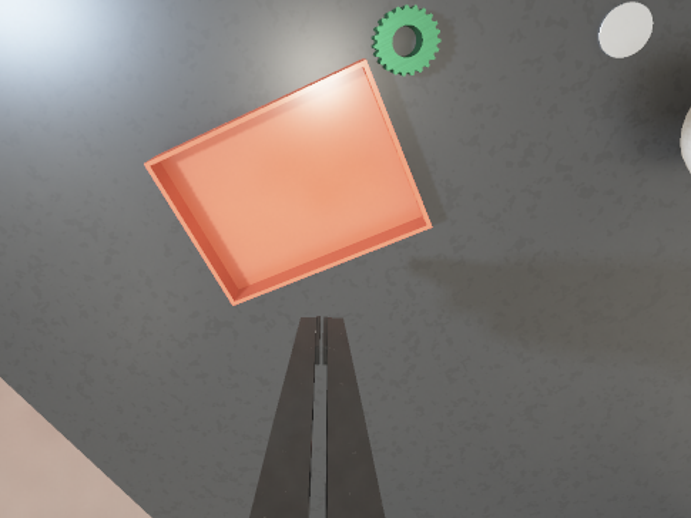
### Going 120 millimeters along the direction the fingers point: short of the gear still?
no

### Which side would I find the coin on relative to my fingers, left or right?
right

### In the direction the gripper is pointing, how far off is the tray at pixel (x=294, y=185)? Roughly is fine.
about 66 millimeters

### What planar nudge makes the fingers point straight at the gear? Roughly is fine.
right by 42 millimeters, then up by 103 millimeters

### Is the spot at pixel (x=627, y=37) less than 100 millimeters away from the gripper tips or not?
no

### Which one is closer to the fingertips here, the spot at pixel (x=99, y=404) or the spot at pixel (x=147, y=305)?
the spot at pixel (x=147, y=305)

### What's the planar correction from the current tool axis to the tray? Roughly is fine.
left by 15 millimeters, then up by 34 millimeters

